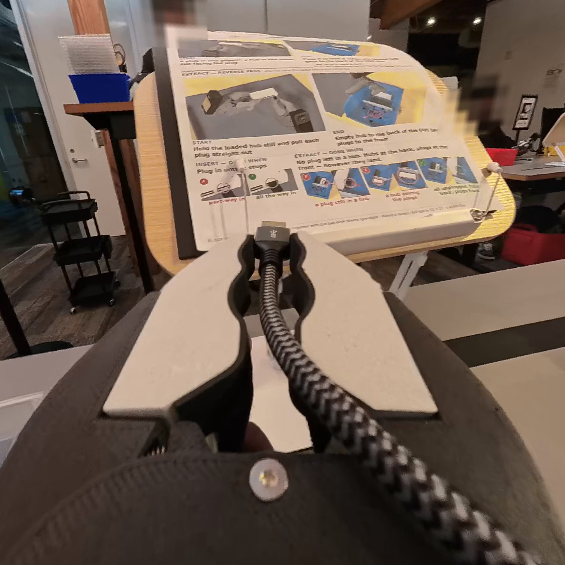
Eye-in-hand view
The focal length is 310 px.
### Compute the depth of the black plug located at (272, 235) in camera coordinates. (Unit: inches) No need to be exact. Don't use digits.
five inches

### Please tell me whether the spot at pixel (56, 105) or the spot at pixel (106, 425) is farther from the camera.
the spot at pixel (56, 105)

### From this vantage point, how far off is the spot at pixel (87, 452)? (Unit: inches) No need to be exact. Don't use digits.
two inches

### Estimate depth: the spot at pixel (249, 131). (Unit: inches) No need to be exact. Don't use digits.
eleven inches

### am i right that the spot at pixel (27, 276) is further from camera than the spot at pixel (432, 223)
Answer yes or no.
yes

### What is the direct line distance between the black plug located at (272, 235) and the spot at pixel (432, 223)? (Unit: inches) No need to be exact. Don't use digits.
seven inches

